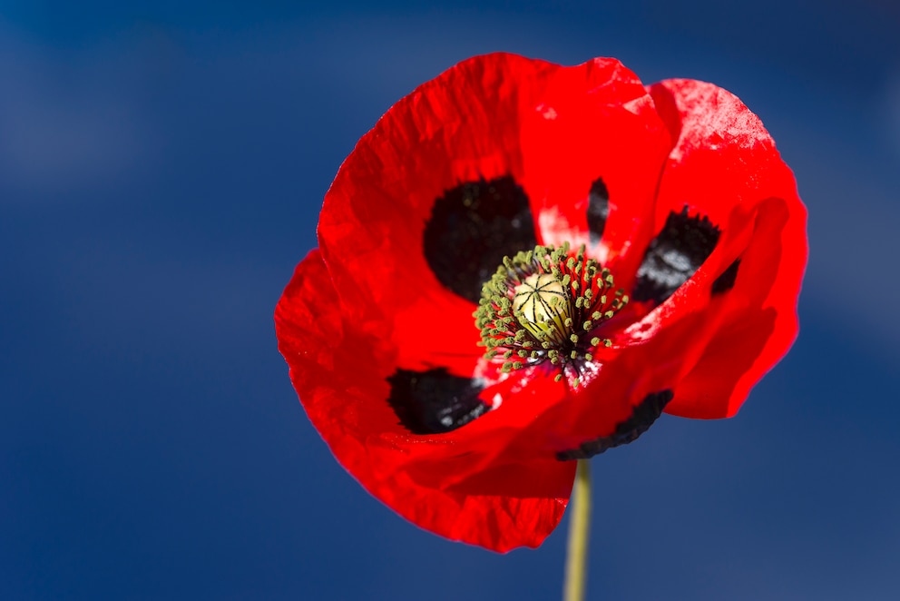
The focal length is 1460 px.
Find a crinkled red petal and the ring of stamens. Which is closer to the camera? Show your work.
Crinkled red petal: at (748, 235), depth ~ 17.6 cm
Ring of stamens: at (547, 310), depth ~ 20.7 cm
Depths: 17.6 < 20.7
Closer to the camera: crinkled red petal
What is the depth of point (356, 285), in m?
0.204
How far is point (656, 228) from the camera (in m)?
0.214
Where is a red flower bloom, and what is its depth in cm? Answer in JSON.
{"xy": [543, 349], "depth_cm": 21.1}
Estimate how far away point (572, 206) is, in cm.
22.1
